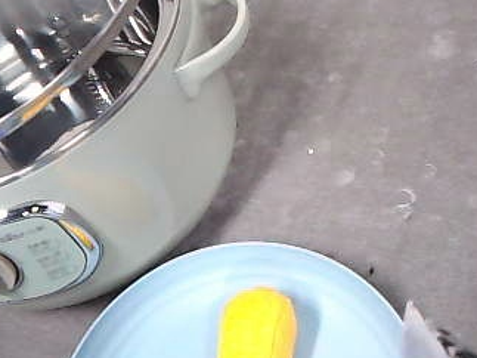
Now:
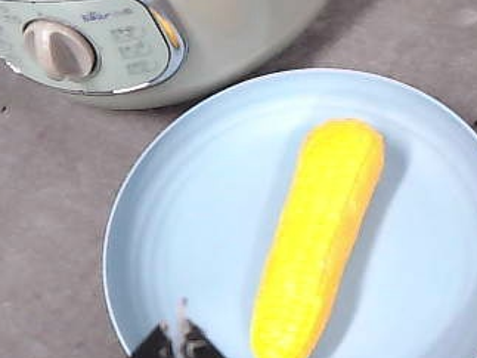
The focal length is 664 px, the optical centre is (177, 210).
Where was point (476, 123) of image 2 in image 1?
[370, 271]
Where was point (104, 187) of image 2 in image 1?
out of view
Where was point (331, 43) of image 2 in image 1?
[233, 217]
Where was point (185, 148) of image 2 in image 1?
[116, 337]
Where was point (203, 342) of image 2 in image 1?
on the gripper
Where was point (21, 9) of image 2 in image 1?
out of view
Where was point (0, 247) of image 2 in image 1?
out of view
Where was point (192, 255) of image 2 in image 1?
out of view
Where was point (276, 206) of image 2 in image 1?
out of view
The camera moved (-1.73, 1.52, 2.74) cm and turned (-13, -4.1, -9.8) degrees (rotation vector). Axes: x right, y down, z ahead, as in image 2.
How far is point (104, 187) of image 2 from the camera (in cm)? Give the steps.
In image 1: out of view, so can't triangulate
Depth ≈ 40.6 cm
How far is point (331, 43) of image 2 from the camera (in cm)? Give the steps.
In image 1: (233, 217)
Lens distortion: small
Without the rotation = (233, 217) rotated by (13, 4.1, 9.8) degrees = (294, 78)
Disparity in x = 294 - 331 = -37 px
Pixels from centre = 294 - 177 = 117 px
Depth = (focal length × move right - pixels from centre × move ahead) / disparity = (664 × (-1.73) - 117 × 2.74) / (-37) = (-1148.72 - 320.58) / (-37) = -1469.3 / (-37) = 39.7 cm
